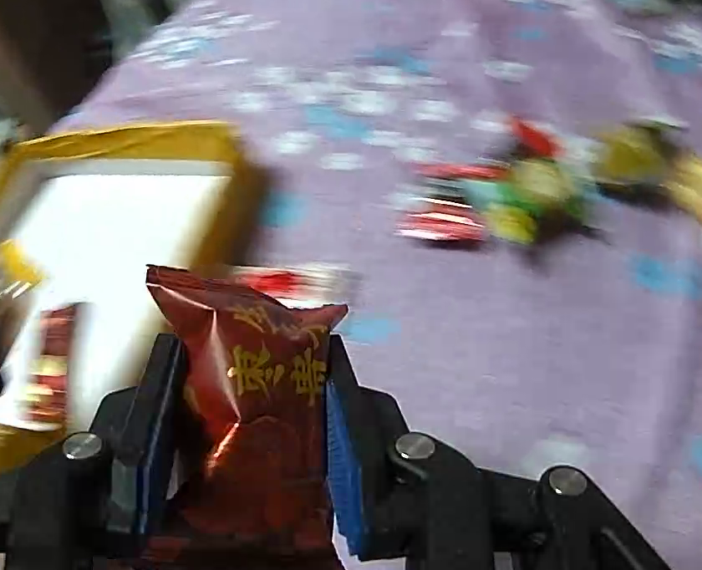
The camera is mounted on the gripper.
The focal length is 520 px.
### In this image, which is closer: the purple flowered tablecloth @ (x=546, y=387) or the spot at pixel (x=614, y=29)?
purple flowered tablecloth @ (x=546, y=387)

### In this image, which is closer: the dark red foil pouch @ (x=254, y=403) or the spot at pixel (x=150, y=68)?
dark red foil pouch @ (x=254, y=403)

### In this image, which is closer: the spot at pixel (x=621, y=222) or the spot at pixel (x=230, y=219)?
spot at pixel (x=621, y=222)

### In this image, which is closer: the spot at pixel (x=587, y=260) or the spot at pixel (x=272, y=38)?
spot at pixel (x=587, y=260)

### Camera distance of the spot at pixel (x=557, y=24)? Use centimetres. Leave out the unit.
35.7

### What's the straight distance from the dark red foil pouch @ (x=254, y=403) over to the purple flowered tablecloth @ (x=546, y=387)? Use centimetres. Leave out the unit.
15.6

